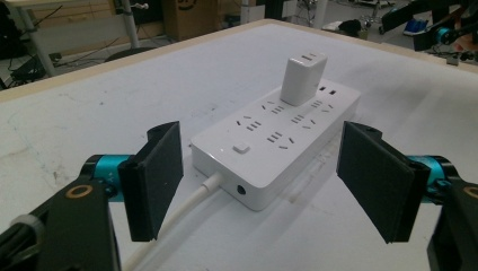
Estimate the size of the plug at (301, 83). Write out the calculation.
Real size: about 5.6 cm
Opposite edges: (296, 105), (309, 53)
Apparent size = sqrt((309 - 296)^2 + (105 - 53)^2) = 54 px
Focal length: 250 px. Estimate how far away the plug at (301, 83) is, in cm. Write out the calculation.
Depth = focal length * real size / apparent size = 250 * 5.6 / 54 = 25.9 cm
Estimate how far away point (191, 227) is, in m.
0.19
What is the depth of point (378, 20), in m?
3.09
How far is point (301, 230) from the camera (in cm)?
19.0
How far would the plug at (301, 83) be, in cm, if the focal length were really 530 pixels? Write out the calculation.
Depth = focal length * real size / apparent size = 530 * 5.6 / 54 = 55.0 cm
